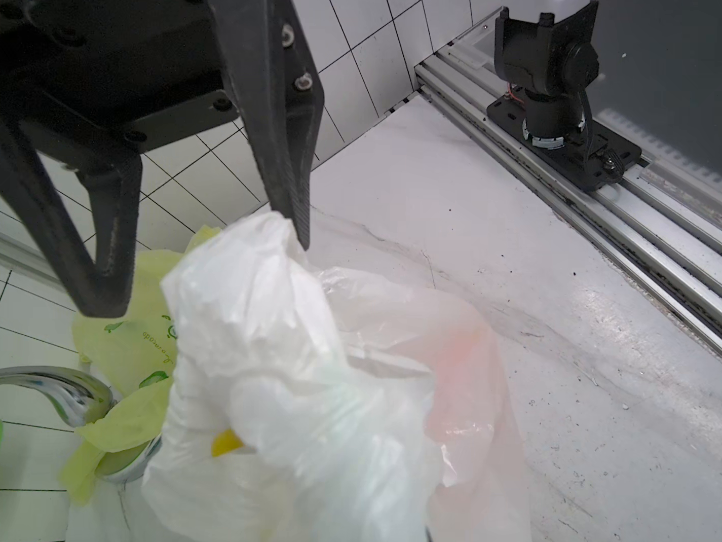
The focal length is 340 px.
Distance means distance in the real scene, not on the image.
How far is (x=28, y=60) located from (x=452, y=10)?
2.070 feet

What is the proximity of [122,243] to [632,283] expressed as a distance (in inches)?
14.98

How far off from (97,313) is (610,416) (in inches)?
13.27

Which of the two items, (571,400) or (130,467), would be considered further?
(130,467)

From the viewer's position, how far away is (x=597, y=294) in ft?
1.021

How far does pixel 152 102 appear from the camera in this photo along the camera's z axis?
0.444ft

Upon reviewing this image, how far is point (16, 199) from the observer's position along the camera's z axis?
103mm

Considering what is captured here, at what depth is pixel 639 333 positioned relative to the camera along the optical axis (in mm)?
283

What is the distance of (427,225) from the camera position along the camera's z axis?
1.401 feet

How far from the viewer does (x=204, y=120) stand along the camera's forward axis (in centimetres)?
14.9

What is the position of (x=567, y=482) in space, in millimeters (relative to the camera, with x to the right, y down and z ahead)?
(159, 152, 257)

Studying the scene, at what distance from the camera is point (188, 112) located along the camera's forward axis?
14.1cm

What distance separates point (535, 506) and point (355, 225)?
0.346 meters

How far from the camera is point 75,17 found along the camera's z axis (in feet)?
0.326

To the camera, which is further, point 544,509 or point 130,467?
point 130,467

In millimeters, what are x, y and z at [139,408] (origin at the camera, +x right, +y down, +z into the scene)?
(-216, 126, 344)

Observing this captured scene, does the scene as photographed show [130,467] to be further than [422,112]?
No

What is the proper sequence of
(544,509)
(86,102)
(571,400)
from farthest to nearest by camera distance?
(571,400), (544,509), (86,102)

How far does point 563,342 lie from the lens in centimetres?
30.4

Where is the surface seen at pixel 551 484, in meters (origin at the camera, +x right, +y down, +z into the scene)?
(0.148, 0.156, 0.261)

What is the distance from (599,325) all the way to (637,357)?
0.035 m

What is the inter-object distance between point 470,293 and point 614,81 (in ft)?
1.041

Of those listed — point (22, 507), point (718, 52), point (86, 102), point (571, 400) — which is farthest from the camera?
point (22, 507)
